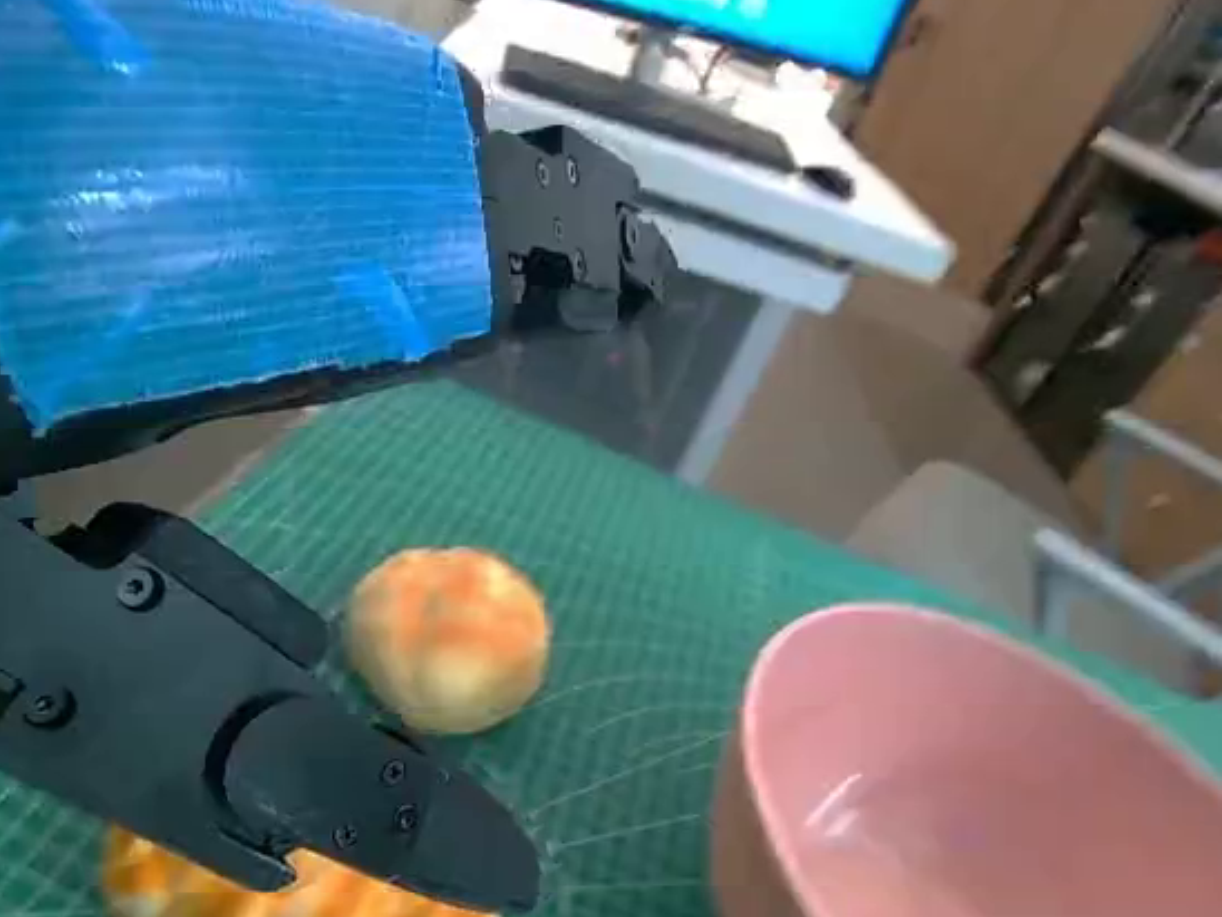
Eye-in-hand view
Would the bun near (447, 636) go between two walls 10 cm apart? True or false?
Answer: true
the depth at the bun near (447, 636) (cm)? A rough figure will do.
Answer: 31 cm
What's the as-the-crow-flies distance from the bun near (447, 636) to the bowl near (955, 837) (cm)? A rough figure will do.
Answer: 21 cm
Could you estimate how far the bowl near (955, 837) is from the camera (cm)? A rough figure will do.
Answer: 33 cm
